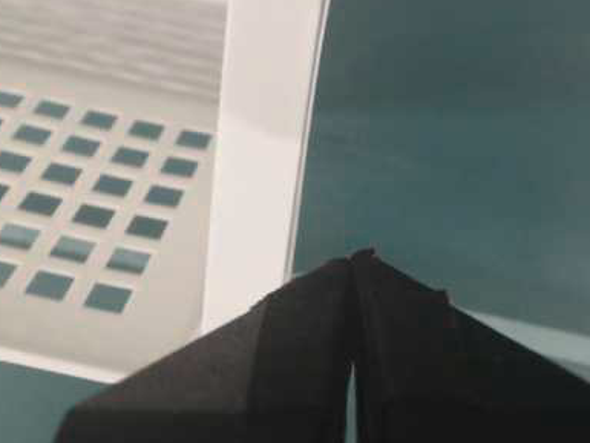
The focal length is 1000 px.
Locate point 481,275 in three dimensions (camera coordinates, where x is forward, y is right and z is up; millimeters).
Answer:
(337, 64, -18)

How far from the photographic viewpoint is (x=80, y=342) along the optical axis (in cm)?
24.0

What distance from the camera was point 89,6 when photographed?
0.31 m

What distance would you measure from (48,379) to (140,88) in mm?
142

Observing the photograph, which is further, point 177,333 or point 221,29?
point 221,29

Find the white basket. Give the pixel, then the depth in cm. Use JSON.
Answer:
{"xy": [268, 71], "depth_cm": 18.5}

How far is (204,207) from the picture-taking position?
281 mm

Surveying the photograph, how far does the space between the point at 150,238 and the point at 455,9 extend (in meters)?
0.11

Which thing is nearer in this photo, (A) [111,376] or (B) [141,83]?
(A) [111,376]

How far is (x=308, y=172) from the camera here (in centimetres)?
32.9

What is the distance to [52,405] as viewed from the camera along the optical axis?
0.41 meters

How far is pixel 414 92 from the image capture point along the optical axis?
308mm

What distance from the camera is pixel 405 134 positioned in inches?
12.44

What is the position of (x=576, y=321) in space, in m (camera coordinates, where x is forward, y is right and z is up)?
(0.340, 0.097, -0.034)

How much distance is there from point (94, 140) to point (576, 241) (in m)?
0.16

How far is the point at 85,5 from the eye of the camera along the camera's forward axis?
31.2 cm

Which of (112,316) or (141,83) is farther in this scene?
(141,83)
